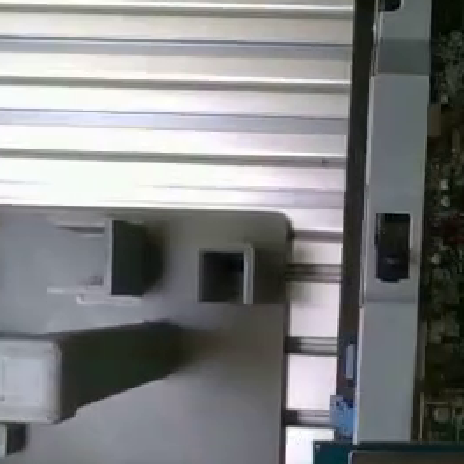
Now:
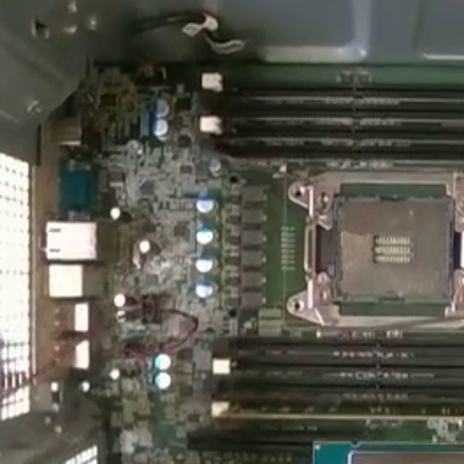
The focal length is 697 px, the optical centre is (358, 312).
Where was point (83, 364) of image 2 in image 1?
hidden
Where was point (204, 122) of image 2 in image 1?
out of view
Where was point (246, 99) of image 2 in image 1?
out of view
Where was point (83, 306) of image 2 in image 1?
hidden
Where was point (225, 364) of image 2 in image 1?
out of view
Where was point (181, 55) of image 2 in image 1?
out of view
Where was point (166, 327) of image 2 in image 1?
out of view
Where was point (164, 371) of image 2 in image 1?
out of view
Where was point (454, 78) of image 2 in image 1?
out of view
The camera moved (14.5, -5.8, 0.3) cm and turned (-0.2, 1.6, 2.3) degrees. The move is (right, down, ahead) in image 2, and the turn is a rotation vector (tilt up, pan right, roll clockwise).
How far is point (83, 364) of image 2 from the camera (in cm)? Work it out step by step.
Match in image 1: hidden, so can't triangulate
Estimated depth ≈ 33.4 cm
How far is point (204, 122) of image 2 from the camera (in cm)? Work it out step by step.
Match in image 1: out of view, so can't triangulate
Estimated depth ≈ 32.6 cm
